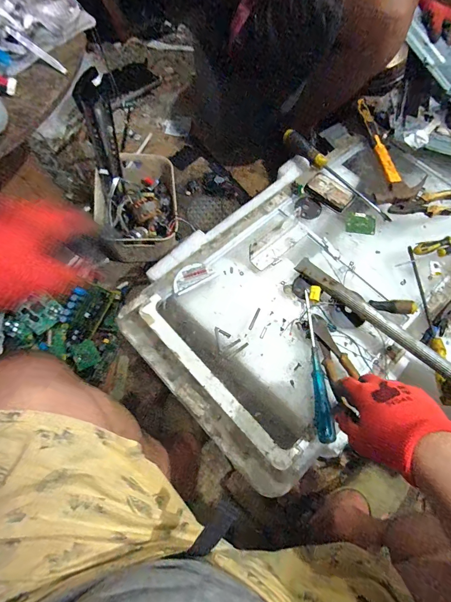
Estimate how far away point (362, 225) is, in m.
0.640
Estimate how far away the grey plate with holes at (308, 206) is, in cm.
65.9
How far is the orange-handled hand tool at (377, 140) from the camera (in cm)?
72.5
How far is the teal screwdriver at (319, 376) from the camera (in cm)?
51.4
